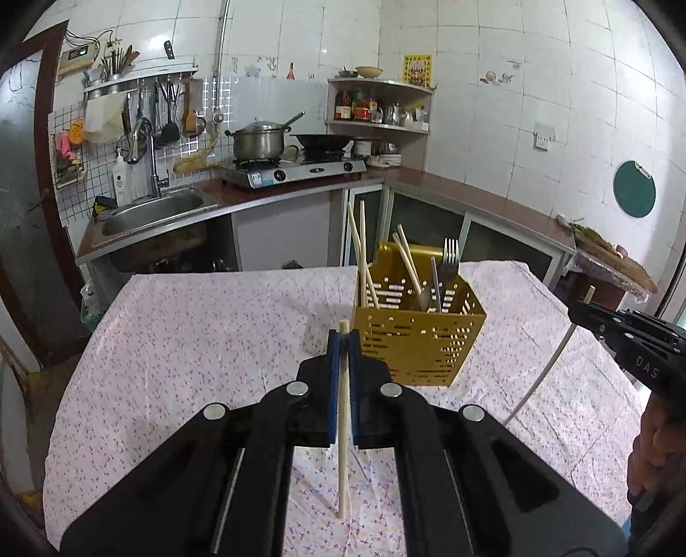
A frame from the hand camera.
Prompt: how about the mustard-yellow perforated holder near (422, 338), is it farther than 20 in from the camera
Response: No.

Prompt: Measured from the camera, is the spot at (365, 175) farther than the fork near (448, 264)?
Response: Yes.

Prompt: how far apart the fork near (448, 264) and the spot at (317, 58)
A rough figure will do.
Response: 179 cm.

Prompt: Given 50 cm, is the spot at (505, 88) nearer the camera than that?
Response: No.

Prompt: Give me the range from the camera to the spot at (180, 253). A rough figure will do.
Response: 88 cm.

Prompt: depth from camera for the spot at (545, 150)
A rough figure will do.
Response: 114 cm.

